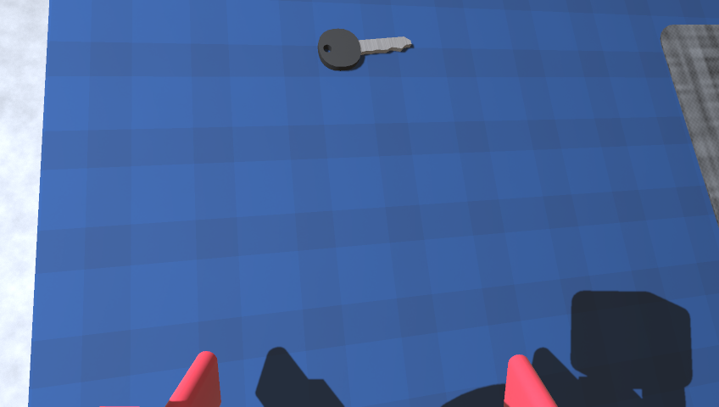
| depth of the key seen at (353, 47) (cm) | 19.5 |
| the spot at (185, 8) depth from viewpoint (cm) | 18.7 |
| Distance (the spot at (292, 170), the key seen at (353, 47)) (cm) | 6.7 |
| the spot at (292, 170) z-depth (cm) | 18.0 |
